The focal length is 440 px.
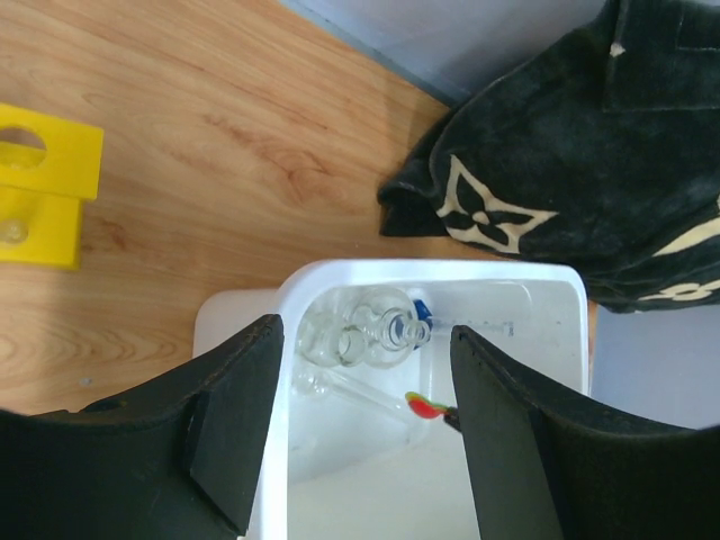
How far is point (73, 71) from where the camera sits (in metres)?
0.302

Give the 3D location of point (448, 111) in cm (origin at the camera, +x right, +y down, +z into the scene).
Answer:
(10.3, -20.6, 55.6)

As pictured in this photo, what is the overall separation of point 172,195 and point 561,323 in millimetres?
361

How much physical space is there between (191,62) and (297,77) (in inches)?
3.94

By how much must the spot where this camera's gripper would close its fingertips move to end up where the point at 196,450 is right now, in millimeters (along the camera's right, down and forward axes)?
(-29, 12, -73)

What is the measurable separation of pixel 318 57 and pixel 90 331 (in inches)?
12.56

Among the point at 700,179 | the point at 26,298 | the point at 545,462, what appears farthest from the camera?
the point at 700,179

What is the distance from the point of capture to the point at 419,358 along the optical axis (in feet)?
1.709

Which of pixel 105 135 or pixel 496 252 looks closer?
pixel 105 135

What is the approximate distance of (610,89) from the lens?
33.1cm

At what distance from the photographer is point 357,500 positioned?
41.0 centimetres

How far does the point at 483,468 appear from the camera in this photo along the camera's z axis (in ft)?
0.339

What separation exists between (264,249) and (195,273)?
0.066 m

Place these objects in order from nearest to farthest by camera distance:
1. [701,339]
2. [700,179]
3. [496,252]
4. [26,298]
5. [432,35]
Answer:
[26,298] → [700,179] → [432,35] → [496,252] → [701,339]

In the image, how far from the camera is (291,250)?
16.29 inches

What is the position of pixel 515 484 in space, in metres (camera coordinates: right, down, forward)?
(0.028, 0.039, 0.081)

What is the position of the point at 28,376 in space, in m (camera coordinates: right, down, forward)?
(-0.224, 0.068, 0.287)

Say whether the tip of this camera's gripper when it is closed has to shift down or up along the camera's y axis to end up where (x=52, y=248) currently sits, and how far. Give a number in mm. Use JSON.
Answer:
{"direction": "up", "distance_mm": 35}

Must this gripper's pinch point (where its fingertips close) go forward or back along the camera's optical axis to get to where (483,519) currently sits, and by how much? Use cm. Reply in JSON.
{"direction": "back", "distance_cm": 4.6}

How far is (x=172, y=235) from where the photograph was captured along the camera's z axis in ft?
1.131

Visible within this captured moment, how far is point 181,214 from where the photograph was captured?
34.9 cm

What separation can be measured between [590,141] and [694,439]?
402 millimetres

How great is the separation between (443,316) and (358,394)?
136 millimetres

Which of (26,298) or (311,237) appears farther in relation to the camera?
(311,237)

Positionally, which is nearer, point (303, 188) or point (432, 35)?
point (303, 188)

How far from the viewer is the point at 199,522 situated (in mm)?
81

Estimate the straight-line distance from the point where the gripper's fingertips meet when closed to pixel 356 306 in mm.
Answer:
276
